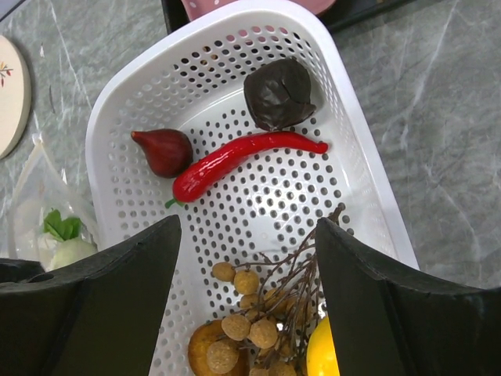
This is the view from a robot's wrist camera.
lateral gap from the fingertips to the red chilli located at (190, 186): 6.1 cm left.
lateral gap from the fingertips to the yellow fruit located at (321, 356): 5.3 cm right.
gripper approach distance the red chilli located at (190, 186): 11.5 cm.
the yellow fruit located at (321, 356) depth from viewpoint: 22.2 cm.
